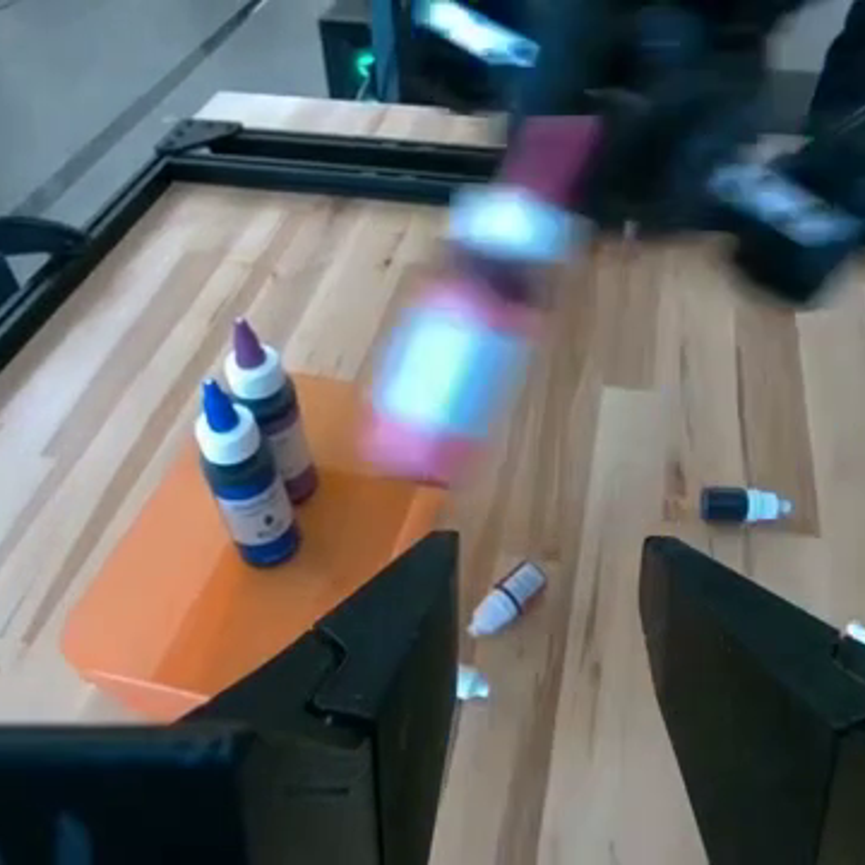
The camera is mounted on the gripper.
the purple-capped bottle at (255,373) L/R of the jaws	Left.
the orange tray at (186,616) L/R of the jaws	Left.
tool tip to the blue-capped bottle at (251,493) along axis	253 mm.
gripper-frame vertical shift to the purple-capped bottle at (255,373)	Down: 47 mm.
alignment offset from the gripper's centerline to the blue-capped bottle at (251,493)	Left: 130 mm, then down: 100 mm.
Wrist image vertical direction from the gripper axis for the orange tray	Down.
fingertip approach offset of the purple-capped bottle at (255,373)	282 mm.
